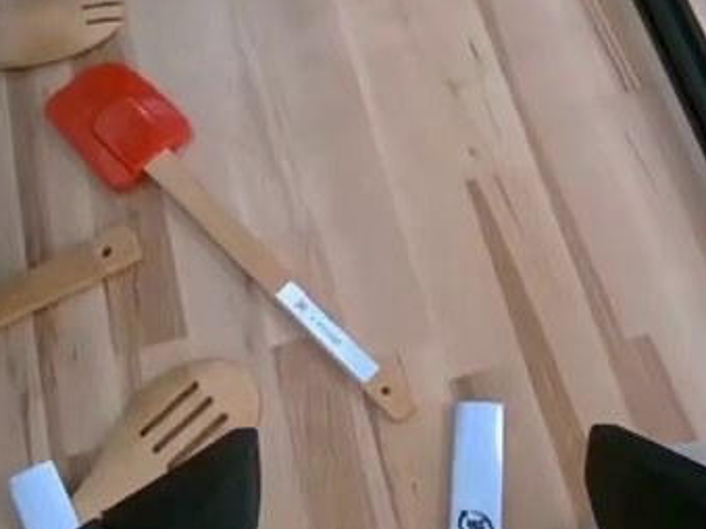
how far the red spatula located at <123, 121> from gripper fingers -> 0.384 m
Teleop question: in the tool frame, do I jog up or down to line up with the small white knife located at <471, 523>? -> down
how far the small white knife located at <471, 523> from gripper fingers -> 0.254 m
